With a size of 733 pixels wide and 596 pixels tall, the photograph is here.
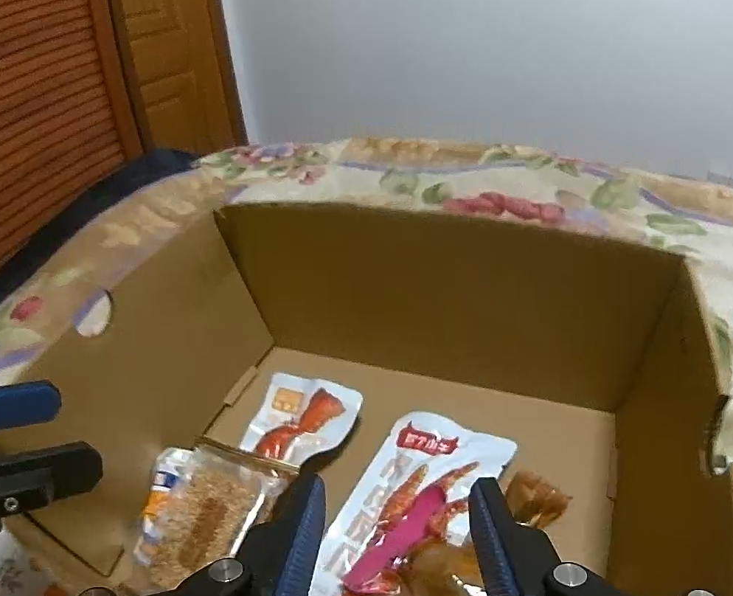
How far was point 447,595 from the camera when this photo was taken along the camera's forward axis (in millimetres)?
152

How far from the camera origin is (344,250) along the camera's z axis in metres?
0.291

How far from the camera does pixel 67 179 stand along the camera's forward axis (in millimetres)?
686

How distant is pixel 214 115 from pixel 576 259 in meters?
1.793

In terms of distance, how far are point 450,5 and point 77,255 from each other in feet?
4.464

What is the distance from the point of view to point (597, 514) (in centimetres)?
20.8

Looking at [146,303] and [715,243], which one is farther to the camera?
[715,243]

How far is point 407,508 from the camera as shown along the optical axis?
21.2 cm

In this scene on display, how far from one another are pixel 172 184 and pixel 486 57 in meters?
1.129

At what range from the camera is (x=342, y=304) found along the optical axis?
314mm

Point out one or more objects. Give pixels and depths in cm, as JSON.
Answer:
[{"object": "open cardboard box", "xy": [467, 293], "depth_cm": 27.0}, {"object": "long white chicken-feet pack", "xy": [400, 493], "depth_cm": 22.2}]

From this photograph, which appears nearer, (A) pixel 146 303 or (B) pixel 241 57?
(A) pixel 146 303

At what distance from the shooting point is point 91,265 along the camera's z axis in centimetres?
53.4

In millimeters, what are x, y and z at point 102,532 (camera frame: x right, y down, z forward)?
(-163, 132, 212)

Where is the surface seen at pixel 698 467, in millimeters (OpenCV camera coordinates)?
(118, 56, 121)

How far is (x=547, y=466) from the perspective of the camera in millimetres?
242

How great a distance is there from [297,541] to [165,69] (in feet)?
5.791

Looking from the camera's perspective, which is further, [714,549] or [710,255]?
[710,255]
